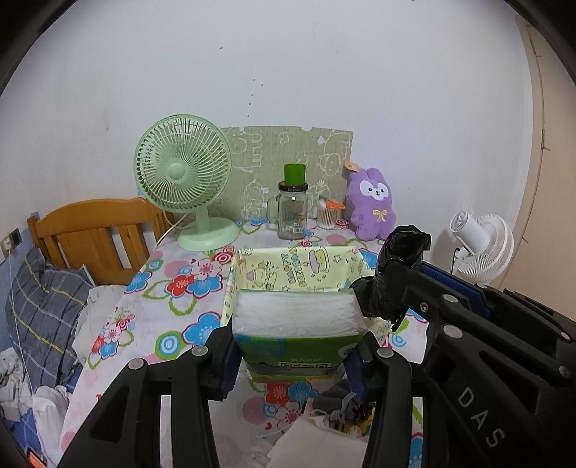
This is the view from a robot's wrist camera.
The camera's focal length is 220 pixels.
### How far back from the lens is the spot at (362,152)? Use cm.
60.0 cm, roughly.

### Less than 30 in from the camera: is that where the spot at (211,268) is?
yep

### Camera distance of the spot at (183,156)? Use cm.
It's 35.6 cm away.

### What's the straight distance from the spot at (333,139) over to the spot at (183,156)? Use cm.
Best guess: 42.1 cm.

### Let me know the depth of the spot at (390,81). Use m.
The camera is 0.474 m from the spot at (390,81).

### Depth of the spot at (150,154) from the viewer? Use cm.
Close to 34.4 cm.

